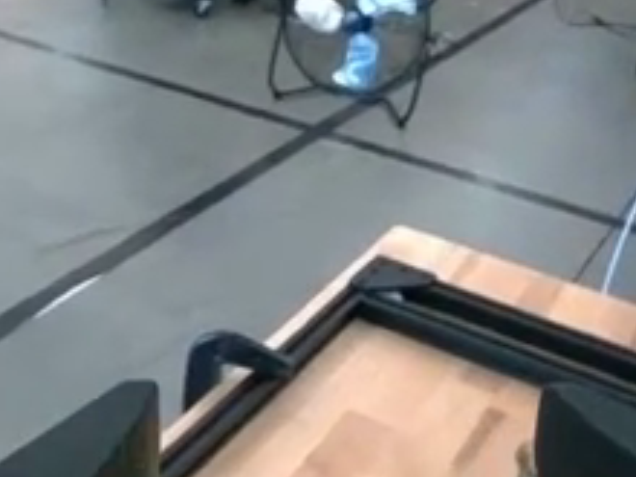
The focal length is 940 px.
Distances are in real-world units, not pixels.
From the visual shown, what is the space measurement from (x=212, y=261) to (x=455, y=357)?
1.757m

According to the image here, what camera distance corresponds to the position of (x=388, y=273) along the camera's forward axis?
2.837 ft

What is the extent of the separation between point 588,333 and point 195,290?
164.6 cm

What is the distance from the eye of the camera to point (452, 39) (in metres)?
4.399

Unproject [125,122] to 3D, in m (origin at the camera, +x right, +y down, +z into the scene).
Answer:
(-0.670, -0.399, 3.216)

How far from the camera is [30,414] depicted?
190.3 cm

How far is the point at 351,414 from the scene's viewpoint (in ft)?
2.343

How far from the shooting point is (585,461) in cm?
9.4

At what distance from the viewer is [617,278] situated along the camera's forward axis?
2596mm

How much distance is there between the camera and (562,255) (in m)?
2.758

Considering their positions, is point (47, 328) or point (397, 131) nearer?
point (47, 328)

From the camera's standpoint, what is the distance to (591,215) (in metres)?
2.994

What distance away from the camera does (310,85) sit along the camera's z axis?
3.680 m

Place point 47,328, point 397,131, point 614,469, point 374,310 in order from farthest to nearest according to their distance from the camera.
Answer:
point 397,131 > point 47,328 > point 374,310 > point 614,469

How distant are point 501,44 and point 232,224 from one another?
222.0 centimetres

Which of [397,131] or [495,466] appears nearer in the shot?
[495,466]

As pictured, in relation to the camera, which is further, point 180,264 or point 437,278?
point 180,264

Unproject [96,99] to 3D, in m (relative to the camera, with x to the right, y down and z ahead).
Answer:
(-0.807, -0.503, 3.367)

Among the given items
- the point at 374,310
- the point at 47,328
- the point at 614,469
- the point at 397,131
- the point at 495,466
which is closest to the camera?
the point at 614,469

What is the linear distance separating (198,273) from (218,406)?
1.788 metres

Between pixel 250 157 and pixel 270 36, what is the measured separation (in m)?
1.261

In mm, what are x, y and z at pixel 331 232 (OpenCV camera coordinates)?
(32, -16, 2722)

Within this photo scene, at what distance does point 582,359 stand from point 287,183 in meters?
2.201
